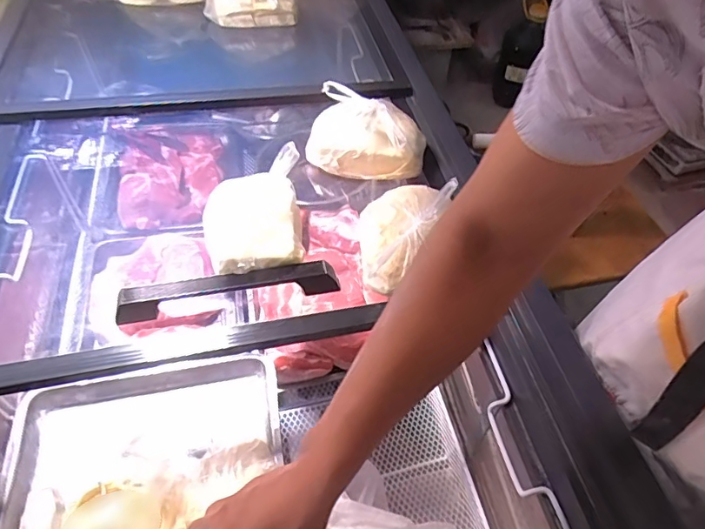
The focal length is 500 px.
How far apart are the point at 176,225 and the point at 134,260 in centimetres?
12.7

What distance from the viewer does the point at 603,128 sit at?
0.28 metres

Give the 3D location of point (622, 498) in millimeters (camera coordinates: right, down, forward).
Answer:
(294, 255, 518)

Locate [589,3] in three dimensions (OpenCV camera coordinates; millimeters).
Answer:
(119, -131, 240)

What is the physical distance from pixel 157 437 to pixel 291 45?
955 millimetres

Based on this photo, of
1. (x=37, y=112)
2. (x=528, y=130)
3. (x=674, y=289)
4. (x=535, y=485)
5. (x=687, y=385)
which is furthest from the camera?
(x=37, y=112)

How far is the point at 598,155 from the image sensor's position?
0.29m

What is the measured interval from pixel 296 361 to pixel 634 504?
0.53 meters

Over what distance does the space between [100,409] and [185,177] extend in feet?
2.30

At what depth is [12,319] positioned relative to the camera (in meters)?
0.77

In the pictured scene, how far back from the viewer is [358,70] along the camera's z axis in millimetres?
1288

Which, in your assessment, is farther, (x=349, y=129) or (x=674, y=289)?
(x=349, y=129)

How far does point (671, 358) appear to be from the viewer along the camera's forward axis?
41.0 centimetres

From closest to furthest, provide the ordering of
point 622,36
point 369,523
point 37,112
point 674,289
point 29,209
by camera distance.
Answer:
point 622,36 < point 674,289 < point 369,523 < point 29,209 < point 37,112

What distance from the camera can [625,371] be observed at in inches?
20.06

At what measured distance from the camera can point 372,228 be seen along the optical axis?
2.265 ft

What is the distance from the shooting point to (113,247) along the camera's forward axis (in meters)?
1.09

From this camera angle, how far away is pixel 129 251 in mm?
1107

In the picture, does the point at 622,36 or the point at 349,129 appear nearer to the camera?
the point at 622,36

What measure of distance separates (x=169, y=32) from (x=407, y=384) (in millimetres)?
1214

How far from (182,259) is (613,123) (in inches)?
36.83

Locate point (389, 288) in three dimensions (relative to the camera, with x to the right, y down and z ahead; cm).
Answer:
(4.8, 3.1, 64.4)

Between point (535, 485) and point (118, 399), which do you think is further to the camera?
point (118, 399)
